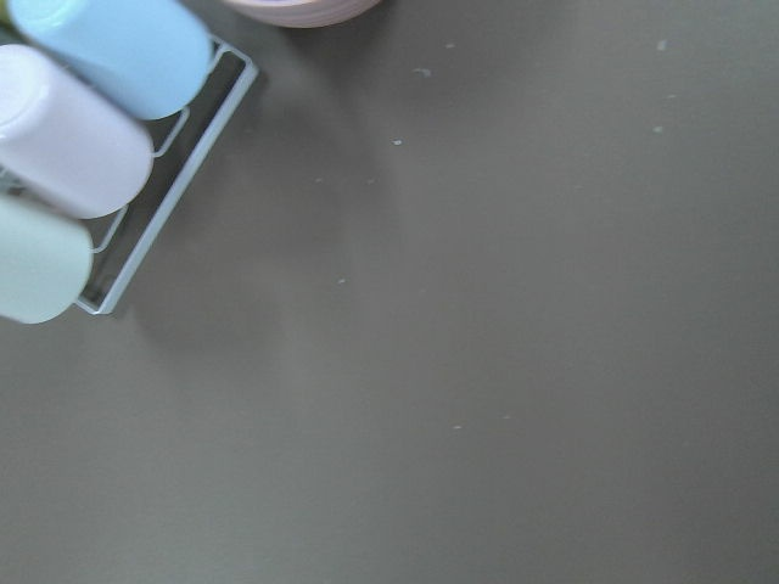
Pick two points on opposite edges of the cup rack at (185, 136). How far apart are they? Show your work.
Real span ≈ 23.0 cm
Edges: (75, 302), (232, 47)
Span in pixels = √((232 - 75)² + (302 - 47)²) = 299 px
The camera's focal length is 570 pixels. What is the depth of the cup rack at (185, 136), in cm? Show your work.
Depth = focal length × real span / span in pixels = 570 × 23.0 / 299 = 43.8 cm
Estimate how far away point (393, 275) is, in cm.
41.5
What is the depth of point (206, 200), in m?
0.43
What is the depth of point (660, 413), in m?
0.39
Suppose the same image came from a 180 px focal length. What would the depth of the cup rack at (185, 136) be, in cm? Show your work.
Depth = focal length × real span / span in pixels = 180 × 23.0 / 299 = 13.8 cm
